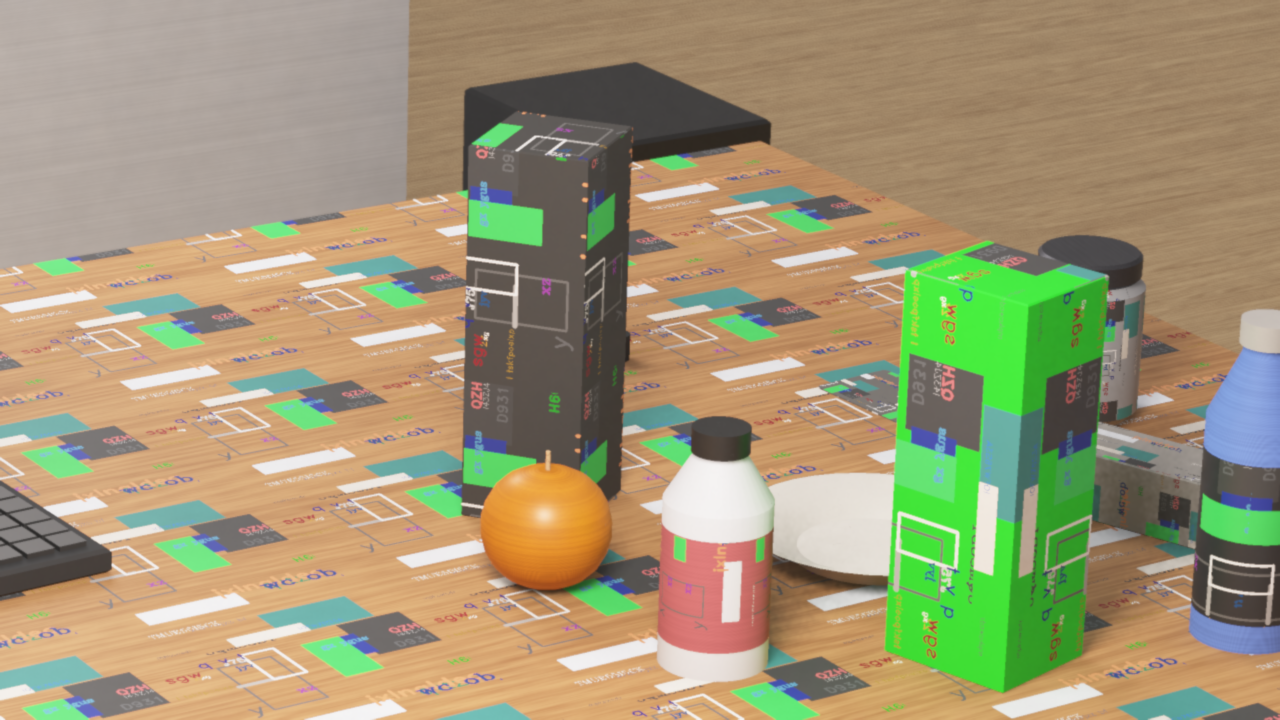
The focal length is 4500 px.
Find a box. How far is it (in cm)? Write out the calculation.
Location: (995, 464)
Endpoints: (978, 684), (1008, 247)
Size in the image = sqrt((1008 - 978)^2 + (684 - 247)^2) = 438 px
Real size ≈ 21.9 cm
Depth = focal length * real size / size in the image = 4500 * 21.9 / 438 = 225.0 cm
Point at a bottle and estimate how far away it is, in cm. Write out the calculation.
Location: (716, 558)
Endpoints: (711, 681), (721, 416)
Size in the image = sqrt((721 - 711)^2 + (681 - 416)^2) = 265 px
Real size ≈ 13.3 cm
Depth = focal length * real size / size in the image = 4500 * 13.3 / 265 = 225.8 cm
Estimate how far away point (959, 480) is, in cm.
223.0
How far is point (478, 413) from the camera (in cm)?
242.4
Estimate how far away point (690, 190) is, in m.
3.014
